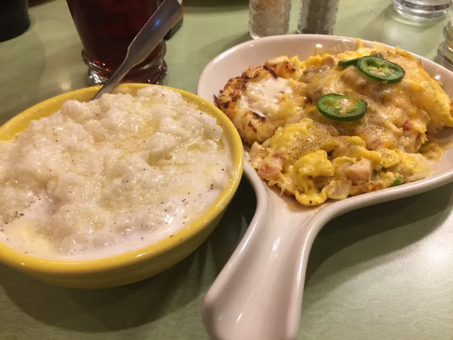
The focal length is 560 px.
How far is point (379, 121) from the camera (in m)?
0.307
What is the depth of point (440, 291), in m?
0.263
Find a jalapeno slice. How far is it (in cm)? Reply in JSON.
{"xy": [380, 69], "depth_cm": 32.1}
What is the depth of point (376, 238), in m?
0.281
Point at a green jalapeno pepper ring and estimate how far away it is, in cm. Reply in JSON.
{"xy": [339, 109], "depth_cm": 30.6}
